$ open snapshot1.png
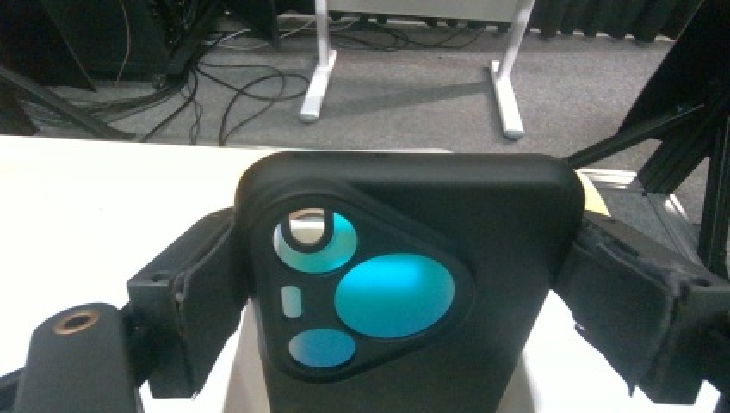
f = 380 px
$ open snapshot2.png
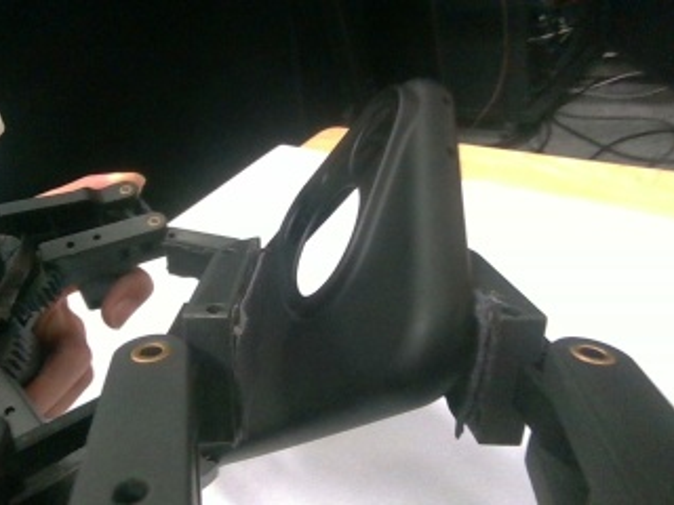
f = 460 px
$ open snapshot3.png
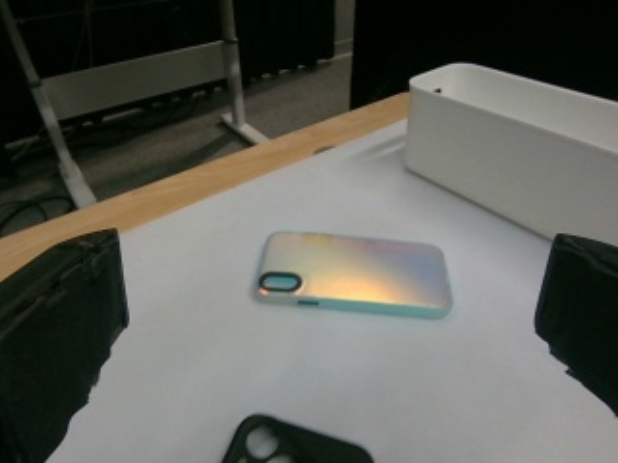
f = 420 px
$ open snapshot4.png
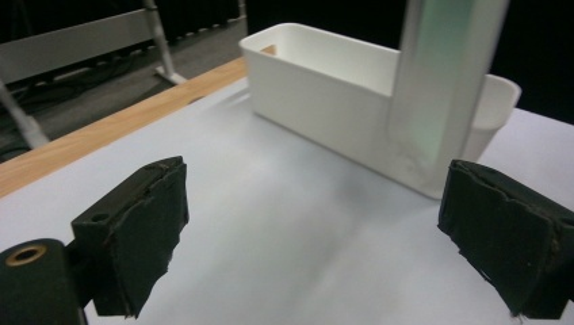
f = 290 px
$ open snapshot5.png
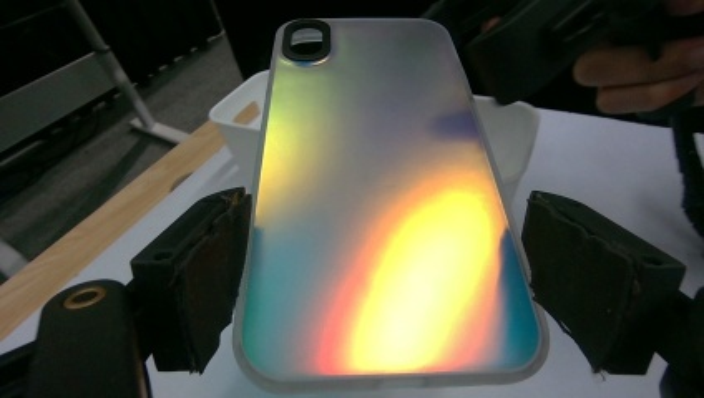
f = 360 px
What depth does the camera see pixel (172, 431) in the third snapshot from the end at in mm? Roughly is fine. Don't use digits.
two hundred thirty-seven millimetres
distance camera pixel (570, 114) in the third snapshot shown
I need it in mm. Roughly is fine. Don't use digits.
three hundred ninety-two millimetres
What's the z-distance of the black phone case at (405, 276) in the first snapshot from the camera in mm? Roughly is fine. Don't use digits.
eighty-five millimetres
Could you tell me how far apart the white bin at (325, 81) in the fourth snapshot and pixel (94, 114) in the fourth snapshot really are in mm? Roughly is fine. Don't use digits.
one thousand six hundred thirty-eight millimetres
